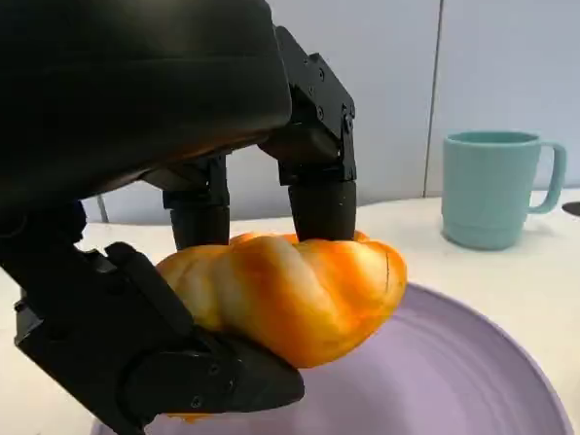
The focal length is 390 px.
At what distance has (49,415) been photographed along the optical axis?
18.6 cm

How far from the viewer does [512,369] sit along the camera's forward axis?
0.17 metres

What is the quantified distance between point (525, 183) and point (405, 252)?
0.357 feet

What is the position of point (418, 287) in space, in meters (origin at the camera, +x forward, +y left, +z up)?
(0.224, -0.076, -0.041)

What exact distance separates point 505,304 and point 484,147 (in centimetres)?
11.8

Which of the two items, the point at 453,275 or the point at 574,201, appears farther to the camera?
the point at 574,201

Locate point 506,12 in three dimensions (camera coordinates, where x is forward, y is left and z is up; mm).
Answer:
(366, -209, 200)

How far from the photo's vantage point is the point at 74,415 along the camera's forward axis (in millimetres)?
186

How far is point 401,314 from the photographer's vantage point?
0.735ft

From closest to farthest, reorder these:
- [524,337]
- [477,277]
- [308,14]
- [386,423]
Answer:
[386,423] → [524,337] → [477,277] → [308,14]

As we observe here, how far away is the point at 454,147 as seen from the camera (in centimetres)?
30.6

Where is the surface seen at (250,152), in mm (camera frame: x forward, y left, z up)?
(425, 43, 72)

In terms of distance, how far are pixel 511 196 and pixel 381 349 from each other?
18.2cm

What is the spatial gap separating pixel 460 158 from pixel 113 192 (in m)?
0.37

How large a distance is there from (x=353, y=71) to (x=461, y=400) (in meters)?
0.32

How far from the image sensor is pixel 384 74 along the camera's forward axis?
1.289ft

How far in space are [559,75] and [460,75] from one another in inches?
4.15

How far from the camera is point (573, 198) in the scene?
42.2 cm

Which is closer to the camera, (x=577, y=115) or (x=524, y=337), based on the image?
(x=524, y=337)

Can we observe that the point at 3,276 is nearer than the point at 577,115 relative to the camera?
Yes

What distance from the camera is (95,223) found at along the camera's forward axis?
17.09 inches

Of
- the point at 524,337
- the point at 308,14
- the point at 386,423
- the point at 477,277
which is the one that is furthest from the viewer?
the point at 308,14

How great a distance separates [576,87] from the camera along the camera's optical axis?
1.313 feet
